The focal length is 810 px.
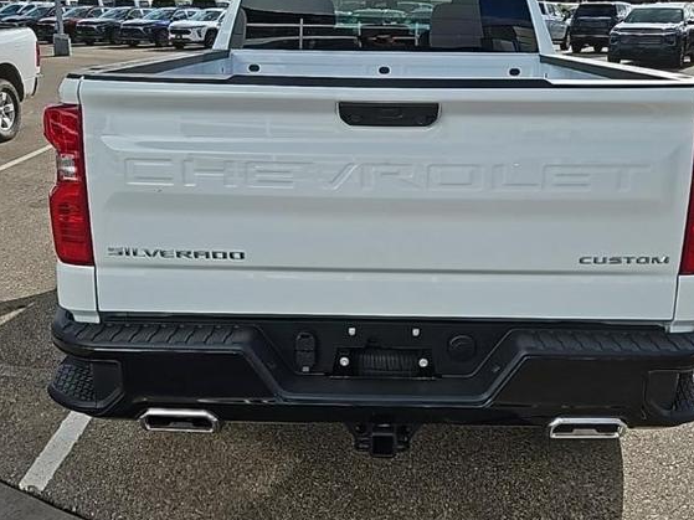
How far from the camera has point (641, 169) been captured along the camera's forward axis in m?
2.45

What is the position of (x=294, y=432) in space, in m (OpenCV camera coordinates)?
(-0.23, 0.77, 3.71)

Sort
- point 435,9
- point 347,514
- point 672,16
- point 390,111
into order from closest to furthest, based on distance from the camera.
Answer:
1. point 390,111
2. point 347,514
3. point 435,9
4. point 672,16

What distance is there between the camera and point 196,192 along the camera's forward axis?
8.33 ft

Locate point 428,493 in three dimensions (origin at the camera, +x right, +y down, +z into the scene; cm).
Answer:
(33, 92, 328)

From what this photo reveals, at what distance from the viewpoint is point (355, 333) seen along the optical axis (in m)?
2.68

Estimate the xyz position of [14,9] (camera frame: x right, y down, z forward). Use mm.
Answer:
(-15137, -11422, 36449)

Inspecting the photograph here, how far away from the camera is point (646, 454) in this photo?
139 inches

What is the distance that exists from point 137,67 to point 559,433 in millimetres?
2091

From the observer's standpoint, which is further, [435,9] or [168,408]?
[435,9]

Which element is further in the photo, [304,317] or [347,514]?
[347,514]

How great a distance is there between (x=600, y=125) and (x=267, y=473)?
1.96 metres

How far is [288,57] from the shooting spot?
461cm

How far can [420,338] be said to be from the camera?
2683 mm

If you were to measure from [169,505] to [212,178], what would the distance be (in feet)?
4.63

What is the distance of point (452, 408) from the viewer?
2.64m

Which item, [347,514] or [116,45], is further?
[116,45]

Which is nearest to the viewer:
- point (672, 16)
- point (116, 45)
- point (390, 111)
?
point (390, 111)

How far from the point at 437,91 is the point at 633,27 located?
20.3m

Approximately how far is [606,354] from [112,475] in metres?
2.05

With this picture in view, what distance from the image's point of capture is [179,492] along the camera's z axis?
3305 millimetres

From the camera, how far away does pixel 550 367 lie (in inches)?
101

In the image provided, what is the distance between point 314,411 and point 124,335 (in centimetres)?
66
